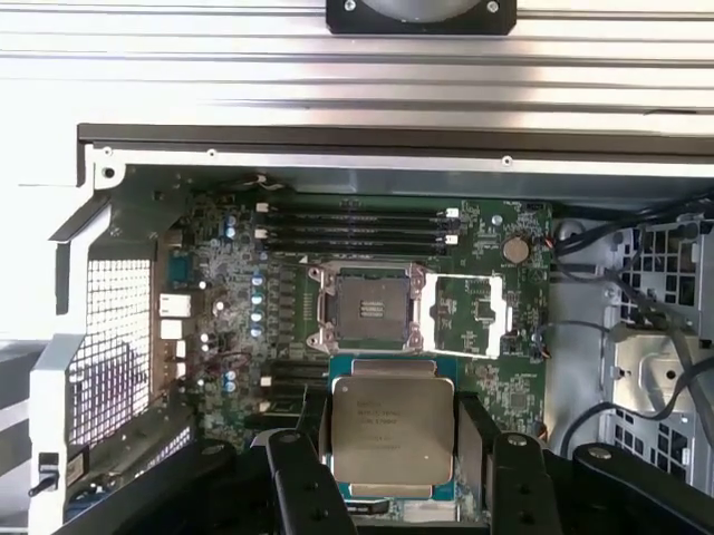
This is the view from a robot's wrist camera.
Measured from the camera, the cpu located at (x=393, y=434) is 155 mm away.
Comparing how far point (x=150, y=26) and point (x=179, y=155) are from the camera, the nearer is point (x=179, y=155).
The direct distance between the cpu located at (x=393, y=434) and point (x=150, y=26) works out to 397 mm.
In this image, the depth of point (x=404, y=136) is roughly 205 mm.
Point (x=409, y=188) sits 324 mm from the camera.
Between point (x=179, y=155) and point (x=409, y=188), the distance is 170 mm.
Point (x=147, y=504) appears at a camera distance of 83 mm.
